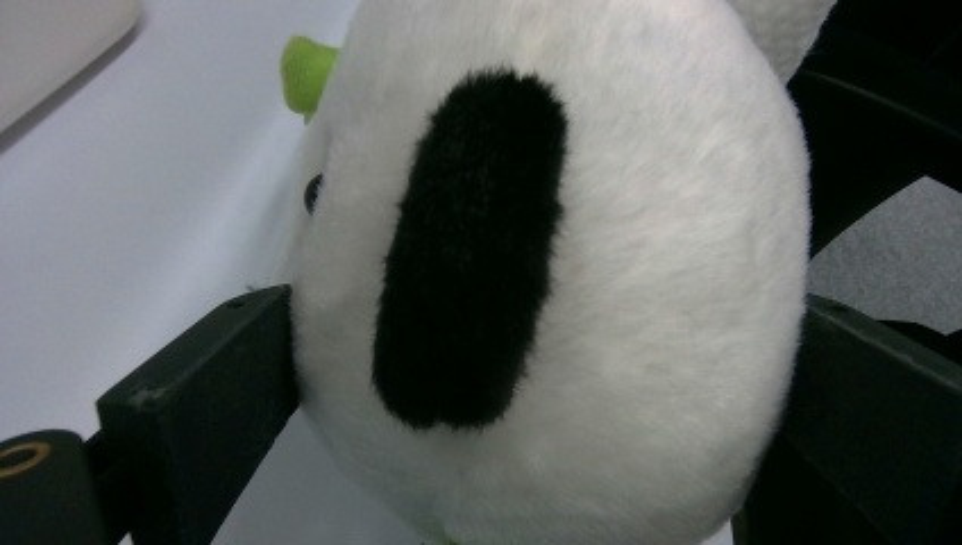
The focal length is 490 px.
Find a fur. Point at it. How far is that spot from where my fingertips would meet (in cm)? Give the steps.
Where the fingertips would meet: at (523, 305), depth ≈ 11.4 cm
Fur: at (634, 282), depth ≈ 6.4 cm
Ahead = object depth - fingertip depth = 6.4 - 11.4 = -5.0 cm
Right of the fingertips ≈ 1.0 cm
Down from the fingertips ≈ -0.6 cm
Distance = √(ahead² + right² + down²) = √((-5.0)² + 1.0² + (-0.6)²) = 5.1 cm
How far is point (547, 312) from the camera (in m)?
0.065
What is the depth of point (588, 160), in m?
0.064
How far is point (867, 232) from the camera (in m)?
1.314
